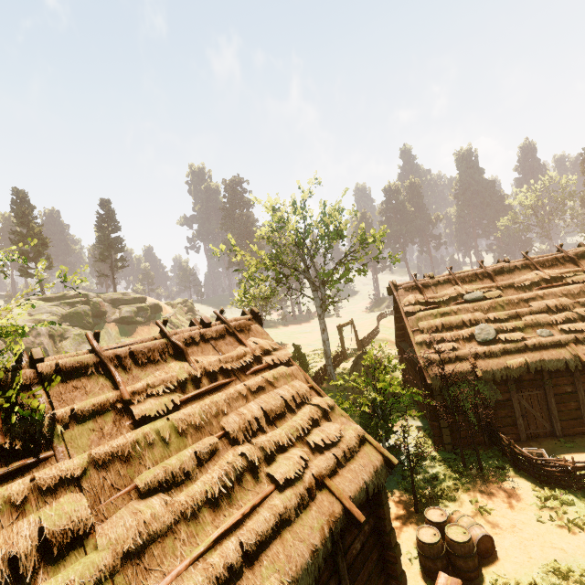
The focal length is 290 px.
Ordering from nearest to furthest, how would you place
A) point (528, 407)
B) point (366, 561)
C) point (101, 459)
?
point (101, 459), point (366, 561), point (528, 407)

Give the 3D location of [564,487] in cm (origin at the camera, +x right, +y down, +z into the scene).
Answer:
(903, 648, 971)

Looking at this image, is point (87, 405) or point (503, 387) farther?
point (503, 387)

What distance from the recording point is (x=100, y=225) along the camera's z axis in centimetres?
4778

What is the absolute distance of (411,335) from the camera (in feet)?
49.5

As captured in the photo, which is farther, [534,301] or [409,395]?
[534,301]

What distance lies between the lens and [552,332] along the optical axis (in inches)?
522

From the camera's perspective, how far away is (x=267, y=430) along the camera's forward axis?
23.7ft

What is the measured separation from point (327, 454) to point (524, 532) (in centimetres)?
716

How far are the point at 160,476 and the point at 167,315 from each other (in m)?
46.6

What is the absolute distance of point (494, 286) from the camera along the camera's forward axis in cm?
1562

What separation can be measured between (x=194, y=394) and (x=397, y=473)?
10.4m

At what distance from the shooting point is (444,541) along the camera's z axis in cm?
811

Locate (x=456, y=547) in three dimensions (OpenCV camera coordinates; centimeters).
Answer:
(432, 672, 770)

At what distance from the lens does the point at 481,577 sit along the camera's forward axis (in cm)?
766

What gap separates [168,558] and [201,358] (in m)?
4.27

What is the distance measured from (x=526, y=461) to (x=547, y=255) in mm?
11276

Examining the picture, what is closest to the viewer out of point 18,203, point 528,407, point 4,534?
point 4,534

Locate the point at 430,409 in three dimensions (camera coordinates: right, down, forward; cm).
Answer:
(646, 547, 1373)

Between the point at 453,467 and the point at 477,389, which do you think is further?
the point at 477,389

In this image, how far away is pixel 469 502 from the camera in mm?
10211

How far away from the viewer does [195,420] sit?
652 centimetres

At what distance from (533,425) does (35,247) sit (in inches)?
2286
